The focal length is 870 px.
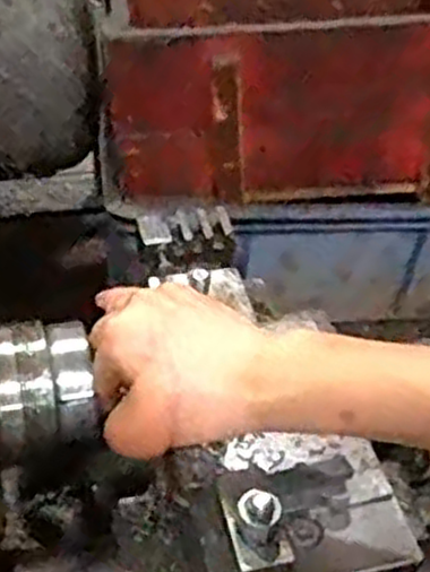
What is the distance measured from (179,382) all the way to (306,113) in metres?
0.367

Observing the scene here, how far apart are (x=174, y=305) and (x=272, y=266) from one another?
35.6 cm

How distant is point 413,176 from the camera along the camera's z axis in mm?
741

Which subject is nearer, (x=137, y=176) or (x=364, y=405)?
(x=364, y=405)

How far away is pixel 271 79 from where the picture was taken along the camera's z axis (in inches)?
27.30

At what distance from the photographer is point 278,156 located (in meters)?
0.732

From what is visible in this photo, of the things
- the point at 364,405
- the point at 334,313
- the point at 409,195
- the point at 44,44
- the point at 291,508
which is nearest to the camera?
the point at 364,405

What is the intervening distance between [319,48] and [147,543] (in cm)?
38.9

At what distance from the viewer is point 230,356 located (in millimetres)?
408

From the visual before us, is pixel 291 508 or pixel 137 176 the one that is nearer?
pixel 291 508

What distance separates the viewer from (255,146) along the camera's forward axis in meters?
0.727

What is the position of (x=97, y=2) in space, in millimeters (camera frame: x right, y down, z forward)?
(-95, -229, 722)

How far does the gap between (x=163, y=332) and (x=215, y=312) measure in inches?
1.20

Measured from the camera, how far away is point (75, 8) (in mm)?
706

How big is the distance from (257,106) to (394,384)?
37.8cm

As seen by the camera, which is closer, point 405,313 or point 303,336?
point 303,336

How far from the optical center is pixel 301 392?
0.394 meters

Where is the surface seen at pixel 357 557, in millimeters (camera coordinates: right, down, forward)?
(75, 144, 452)

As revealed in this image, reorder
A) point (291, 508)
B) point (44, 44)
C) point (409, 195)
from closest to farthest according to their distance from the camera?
1. point (291, 508)
2. point (44, 44)
3. point (409, 195)

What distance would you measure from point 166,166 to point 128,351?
1.077 feet

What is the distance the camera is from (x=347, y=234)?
770mm

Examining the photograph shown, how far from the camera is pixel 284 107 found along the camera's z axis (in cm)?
70.9

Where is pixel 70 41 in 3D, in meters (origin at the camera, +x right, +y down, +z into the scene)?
(-0.113, -0.192, 0.697)
